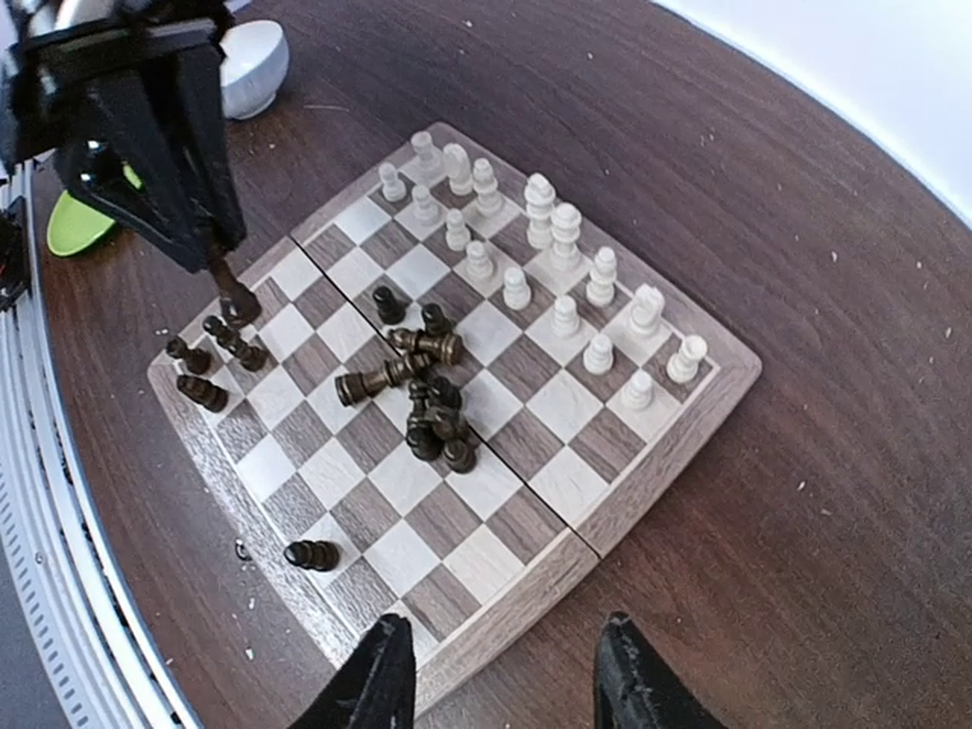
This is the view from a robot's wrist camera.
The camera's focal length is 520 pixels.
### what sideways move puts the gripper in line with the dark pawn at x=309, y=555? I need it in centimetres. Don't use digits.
Left: nine centimetres.

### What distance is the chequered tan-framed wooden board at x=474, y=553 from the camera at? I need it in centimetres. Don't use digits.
Twenty-five centimetres.

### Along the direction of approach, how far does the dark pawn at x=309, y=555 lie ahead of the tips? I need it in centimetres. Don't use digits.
Ten centimetres.

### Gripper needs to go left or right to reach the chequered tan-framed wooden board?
Left.

